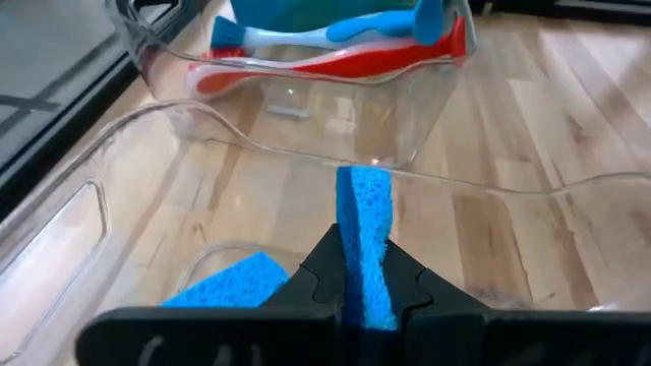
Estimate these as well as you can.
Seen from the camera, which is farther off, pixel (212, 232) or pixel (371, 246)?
pixel (212, 232)
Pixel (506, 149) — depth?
31.4 cm
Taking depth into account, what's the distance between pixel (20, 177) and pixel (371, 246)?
29.7 cm
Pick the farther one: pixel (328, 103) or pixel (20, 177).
pixel (328, 103)
